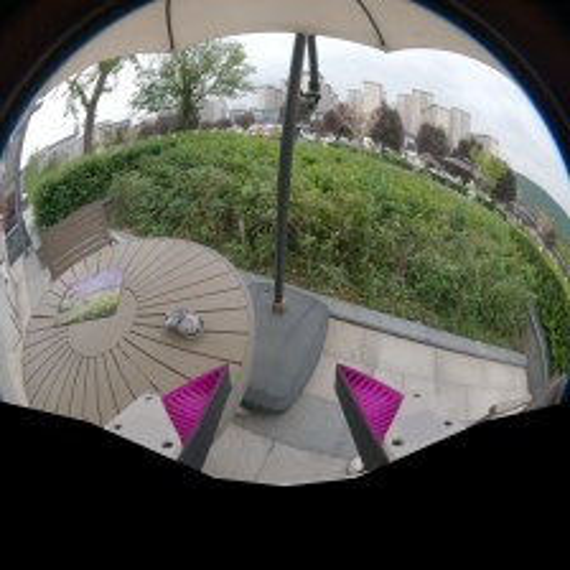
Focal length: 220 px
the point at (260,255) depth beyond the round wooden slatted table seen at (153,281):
135 cm.
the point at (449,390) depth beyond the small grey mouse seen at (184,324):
73 cm.
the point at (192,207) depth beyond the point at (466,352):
67 cm.
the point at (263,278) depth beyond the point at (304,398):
76 cm.
